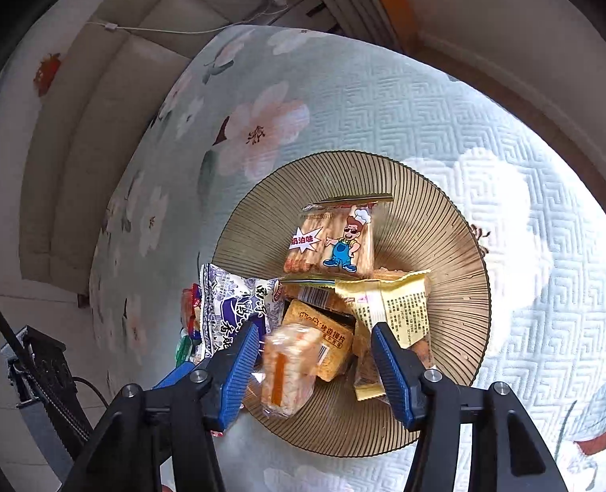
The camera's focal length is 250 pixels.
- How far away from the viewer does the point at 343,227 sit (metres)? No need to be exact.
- 0.19 metres
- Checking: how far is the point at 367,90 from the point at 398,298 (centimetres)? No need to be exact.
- 28 centimetres
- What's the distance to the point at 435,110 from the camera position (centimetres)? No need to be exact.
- 23 centimetres
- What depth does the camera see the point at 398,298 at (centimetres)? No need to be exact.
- 15 centimetres
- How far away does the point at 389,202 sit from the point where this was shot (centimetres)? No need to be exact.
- 19 centimetres
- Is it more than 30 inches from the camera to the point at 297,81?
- No
